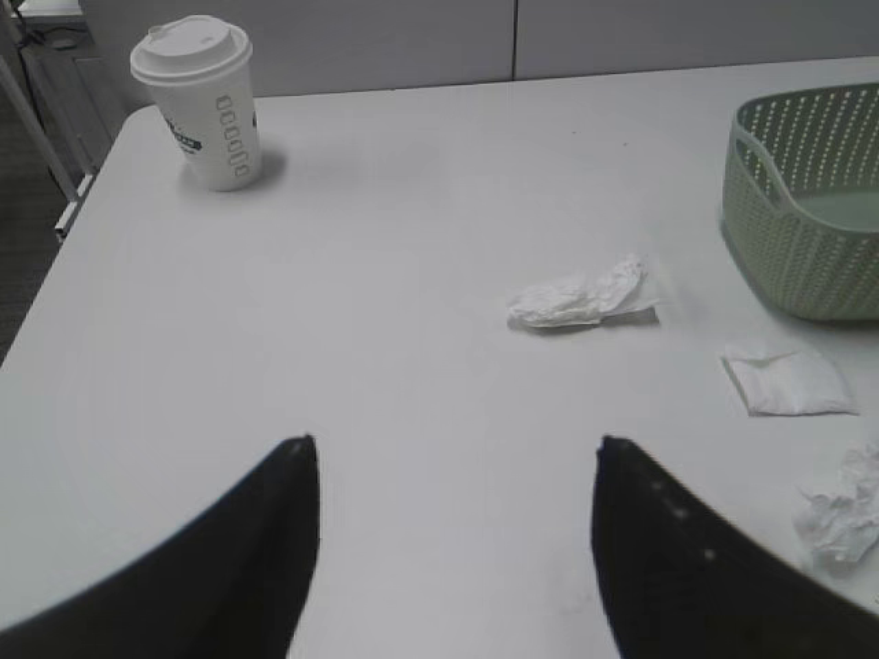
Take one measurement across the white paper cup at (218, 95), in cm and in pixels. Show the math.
Actual span ~ 7.5 cm
Endpoints: (168, 126), (249, 76)
Apparent span = sqrt((249 - 168)**2 + (126 - 76)**2) = 95 px
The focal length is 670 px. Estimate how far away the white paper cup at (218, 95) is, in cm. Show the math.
Depth = focal length * actual span / apparent span = 670 * 7.5 / 95 = 52.9 cm
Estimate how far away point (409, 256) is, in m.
0.519
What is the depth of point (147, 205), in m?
0.574
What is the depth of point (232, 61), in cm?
51.8
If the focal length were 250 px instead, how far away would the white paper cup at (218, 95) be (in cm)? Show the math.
Depth = focal length * actual span / apparent span = 250 * 7.5 / 95 = 19.7 cm
